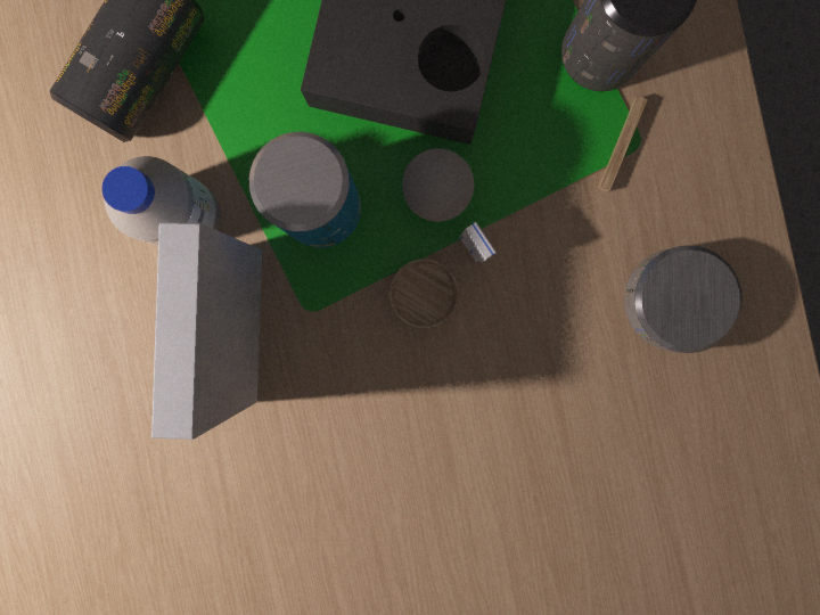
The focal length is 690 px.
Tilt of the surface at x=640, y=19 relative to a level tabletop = 1 deg
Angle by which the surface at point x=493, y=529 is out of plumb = 90 deg
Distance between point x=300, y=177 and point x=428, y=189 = 110 millimeters
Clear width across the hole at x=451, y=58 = 52 millimeters
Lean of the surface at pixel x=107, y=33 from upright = 82 deg
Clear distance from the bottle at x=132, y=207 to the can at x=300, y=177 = 51 millimeters
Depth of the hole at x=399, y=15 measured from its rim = 17 millimeters
